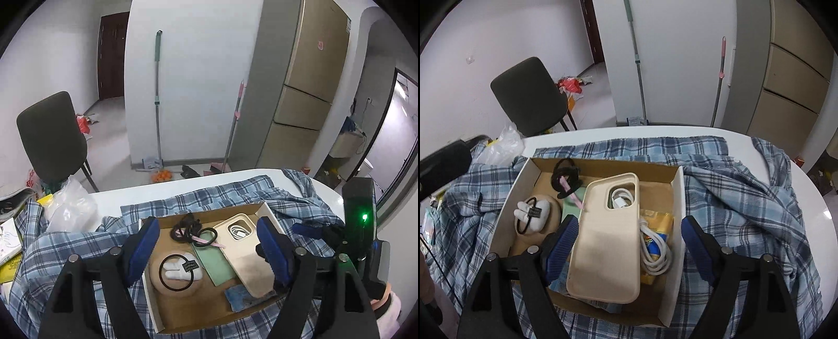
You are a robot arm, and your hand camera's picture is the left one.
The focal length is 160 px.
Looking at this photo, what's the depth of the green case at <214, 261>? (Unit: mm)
Roughly 237 millimetres
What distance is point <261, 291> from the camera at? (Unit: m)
Roughly 0.175 metres
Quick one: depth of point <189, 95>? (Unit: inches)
Roughly 43.1 inches
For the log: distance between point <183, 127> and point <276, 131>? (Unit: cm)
Roughly 73.3 centimetres
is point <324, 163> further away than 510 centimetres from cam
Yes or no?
No
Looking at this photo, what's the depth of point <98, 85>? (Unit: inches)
Roughly 101.8 inches
